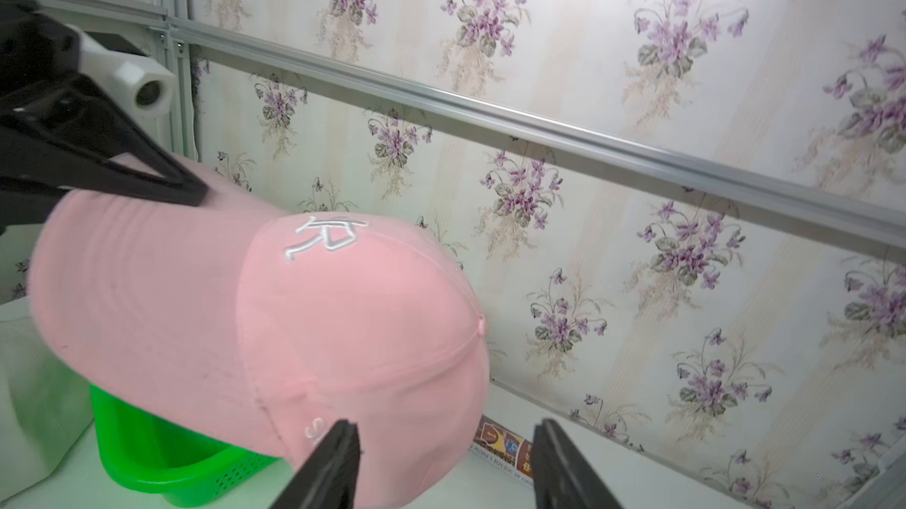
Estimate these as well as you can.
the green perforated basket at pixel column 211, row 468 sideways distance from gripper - Left 0.190 meters
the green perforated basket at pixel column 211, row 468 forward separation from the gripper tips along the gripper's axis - 0.115 meters
